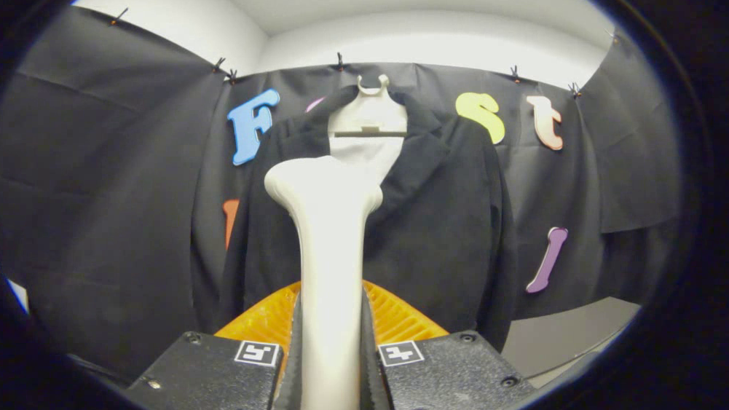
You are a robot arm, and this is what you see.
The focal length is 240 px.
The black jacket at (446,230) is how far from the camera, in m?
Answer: ~0.284 m
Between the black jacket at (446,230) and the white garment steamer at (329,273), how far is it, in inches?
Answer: ~8.2 in
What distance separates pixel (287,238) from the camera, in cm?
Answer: ~30.2 cm
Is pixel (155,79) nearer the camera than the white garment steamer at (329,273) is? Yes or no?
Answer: no
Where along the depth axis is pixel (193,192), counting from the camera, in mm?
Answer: ~694 mm
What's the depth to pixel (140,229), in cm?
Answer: ~47.1 cm
